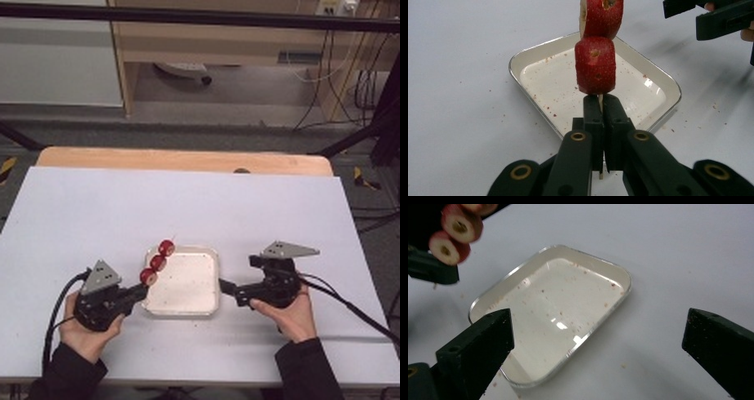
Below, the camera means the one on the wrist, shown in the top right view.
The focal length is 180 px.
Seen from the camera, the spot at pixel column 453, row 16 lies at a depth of 9.8 in.
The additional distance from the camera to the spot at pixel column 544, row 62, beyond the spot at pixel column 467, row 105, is 1.9 in.
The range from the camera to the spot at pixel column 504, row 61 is 8.2 in.
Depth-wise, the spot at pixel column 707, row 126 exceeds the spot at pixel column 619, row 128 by 4.7 in.
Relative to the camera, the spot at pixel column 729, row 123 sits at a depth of 8.0 in.
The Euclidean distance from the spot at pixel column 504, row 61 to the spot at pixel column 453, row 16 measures 4.9 in.
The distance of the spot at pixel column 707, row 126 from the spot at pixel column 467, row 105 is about 9.9 in.
